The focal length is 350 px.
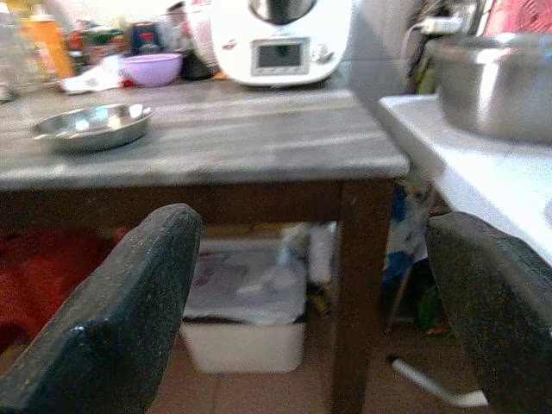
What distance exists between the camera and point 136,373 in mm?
65

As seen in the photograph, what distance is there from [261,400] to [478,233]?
948 mm

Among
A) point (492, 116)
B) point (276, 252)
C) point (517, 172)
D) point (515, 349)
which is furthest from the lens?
point (276, 252)

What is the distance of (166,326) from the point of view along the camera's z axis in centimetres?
7.6

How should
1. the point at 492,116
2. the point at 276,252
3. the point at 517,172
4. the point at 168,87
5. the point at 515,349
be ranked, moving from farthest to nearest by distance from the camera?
the point at 276,252
the point at 168,87
the point at 492,116
the point at 517,172
the point at 515,349

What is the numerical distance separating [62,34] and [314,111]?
0.66 metres

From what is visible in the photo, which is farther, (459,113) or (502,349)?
(459,113)

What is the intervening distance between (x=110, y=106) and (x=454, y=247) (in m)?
0.56

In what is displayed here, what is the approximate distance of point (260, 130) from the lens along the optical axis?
49.4cm

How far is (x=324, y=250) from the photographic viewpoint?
932 millimetres

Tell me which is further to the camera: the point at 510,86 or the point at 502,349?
the point at 510,86

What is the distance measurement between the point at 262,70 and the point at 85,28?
1.591 ft

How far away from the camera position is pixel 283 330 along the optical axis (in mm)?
855

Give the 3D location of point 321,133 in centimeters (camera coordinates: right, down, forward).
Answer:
(6.1, -9.3, 47.1)

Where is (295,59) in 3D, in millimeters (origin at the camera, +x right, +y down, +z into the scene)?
(39, -290, 707)

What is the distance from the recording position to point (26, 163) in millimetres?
429

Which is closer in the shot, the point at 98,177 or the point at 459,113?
the point at 98,177

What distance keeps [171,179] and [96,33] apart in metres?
0.67

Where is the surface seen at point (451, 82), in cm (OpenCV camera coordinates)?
(22.4, -15.3, 44.5)

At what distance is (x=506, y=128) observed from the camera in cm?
41.1

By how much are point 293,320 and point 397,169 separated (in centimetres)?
55.8

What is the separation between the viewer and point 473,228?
0.276 feet

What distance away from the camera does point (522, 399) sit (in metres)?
0.07
